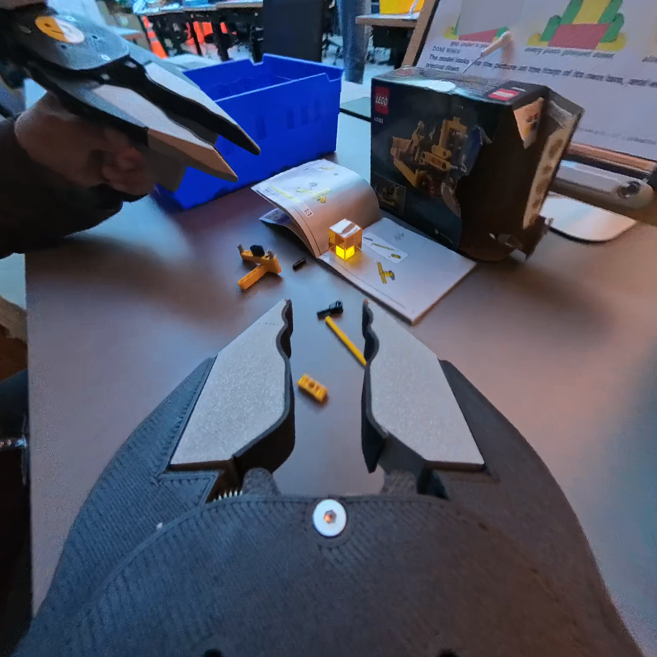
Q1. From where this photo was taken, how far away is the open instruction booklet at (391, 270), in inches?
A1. 10.5

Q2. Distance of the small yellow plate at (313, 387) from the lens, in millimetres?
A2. 191

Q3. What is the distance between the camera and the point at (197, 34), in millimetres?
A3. 4317

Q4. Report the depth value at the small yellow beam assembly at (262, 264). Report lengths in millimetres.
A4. 273

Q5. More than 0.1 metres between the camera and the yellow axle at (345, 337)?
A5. yes

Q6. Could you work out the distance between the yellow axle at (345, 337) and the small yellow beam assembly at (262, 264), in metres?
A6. 0.120

